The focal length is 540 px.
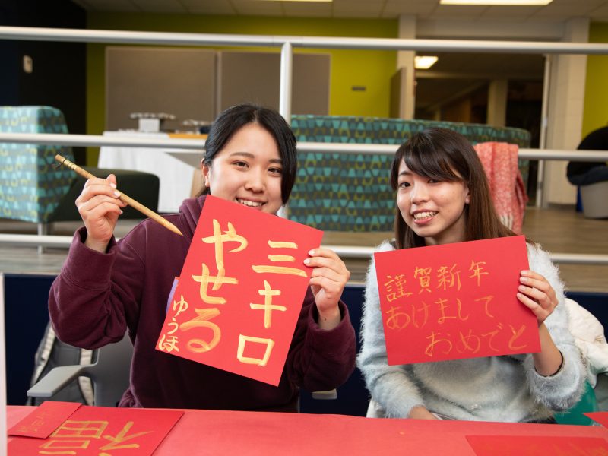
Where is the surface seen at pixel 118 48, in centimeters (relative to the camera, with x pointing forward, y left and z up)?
(711, 242, 235)

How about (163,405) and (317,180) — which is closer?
(163,405)

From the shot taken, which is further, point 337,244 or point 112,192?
point 337,244

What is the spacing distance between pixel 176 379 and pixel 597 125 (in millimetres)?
7979

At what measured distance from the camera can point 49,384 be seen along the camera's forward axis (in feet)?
3.08

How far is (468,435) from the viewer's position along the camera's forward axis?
1.89 feet

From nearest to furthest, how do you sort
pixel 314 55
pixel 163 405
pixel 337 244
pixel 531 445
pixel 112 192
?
pixel 531 445 → pixel 112 192 → pixel 163 405 → pixel 337 244 → pixel 314 55

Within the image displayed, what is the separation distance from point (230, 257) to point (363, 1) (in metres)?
6.93

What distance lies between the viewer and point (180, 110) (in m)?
7.13

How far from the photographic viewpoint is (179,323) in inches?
24.6

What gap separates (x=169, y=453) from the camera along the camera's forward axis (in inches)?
20.5

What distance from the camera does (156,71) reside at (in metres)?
7.11

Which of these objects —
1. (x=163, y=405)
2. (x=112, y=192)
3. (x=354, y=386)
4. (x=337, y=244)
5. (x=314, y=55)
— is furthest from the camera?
(x=314, y=55)

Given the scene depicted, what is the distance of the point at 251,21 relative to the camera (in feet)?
25.1

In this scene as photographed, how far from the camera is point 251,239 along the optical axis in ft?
2.13

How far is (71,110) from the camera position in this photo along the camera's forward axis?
723 cm

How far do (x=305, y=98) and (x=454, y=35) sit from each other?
8.21 feet

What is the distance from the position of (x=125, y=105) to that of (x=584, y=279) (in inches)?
256

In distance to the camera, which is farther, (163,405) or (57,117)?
(57,117)

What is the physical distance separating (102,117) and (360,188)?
5.91 meters

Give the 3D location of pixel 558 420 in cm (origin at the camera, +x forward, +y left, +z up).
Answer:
(101, -47, -36)

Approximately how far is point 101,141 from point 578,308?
1.32 metres

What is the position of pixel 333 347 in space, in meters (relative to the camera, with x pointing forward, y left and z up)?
(0.80, -0.04, -0.18)
